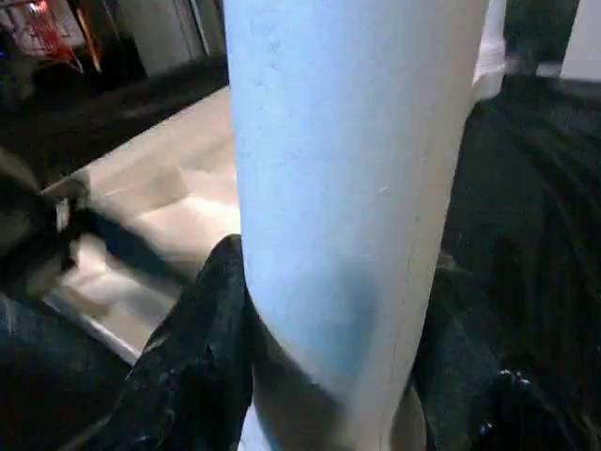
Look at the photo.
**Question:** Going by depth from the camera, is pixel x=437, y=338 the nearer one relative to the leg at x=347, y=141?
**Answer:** Nope.

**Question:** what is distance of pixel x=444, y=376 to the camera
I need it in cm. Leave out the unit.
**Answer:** 7.4

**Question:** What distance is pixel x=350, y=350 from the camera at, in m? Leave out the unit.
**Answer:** 0.072

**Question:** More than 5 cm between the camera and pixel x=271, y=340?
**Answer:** Yep.

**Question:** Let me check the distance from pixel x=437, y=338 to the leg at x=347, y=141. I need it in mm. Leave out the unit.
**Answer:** 46

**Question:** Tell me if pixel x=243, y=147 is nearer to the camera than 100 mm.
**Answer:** Yep.

